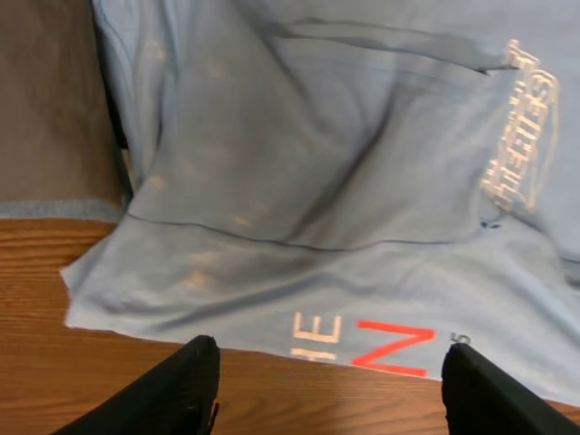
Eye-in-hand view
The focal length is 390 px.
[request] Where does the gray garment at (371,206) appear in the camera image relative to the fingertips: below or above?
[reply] Above
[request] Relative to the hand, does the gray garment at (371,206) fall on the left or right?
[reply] right
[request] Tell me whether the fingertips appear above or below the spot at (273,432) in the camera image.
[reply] Above
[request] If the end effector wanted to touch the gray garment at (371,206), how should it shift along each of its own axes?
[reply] 2.3 cm to the right, 2.8 cm down, 15.2 cm forward
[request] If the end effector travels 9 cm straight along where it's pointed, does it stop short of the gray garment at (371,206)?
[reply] Yes
